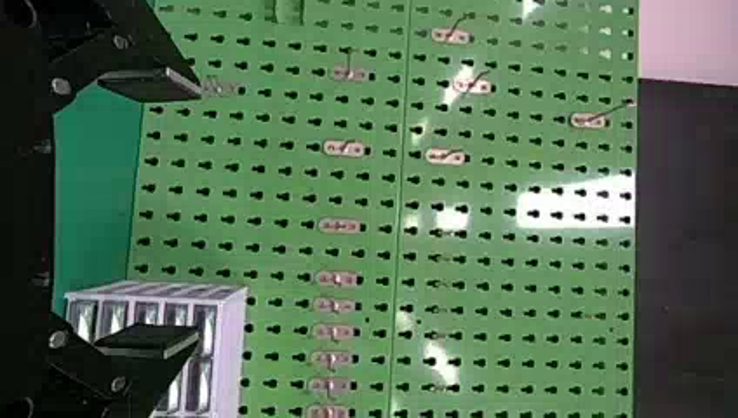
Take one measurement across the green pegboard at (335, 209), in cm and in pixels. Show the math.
True span ≈ 98.6 cm
Edges: (136, 209), (632, 209)
Span in pixels = 632 - 136 = 496 px
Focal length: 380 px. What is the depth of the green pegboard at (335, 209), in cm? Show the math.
Distance from the camera = focal length * true span / span in pixels = 380 * 98.6 / 496 = 75.5 cm
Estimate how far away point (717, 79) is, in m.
0.94
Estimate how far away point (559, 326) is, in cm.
75.1
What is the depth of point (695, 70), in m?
0.94
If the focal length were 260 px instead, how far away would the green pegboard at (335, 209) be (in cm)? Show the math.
Distance from the camera = focal length * true span / span in pixels = 260 * 98.6 / 496 = 51.7 cm
